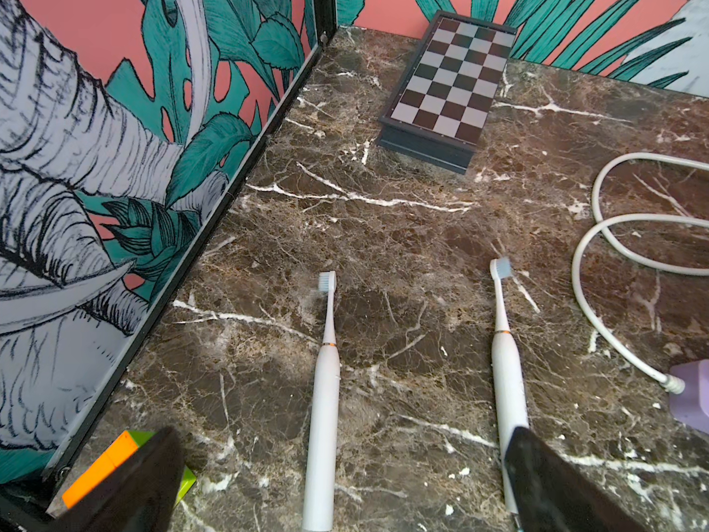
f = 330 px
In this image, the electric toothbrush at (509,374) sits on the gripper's right.
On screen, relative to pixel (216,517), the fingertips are higher.
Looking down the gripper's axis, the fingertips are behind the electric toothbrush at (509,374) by 0.16 m.
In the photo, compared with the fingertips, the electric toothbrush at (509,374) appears higher.
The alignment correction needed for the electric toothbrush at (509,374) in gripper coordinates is 0.15 m to the right and 0.14 m down.
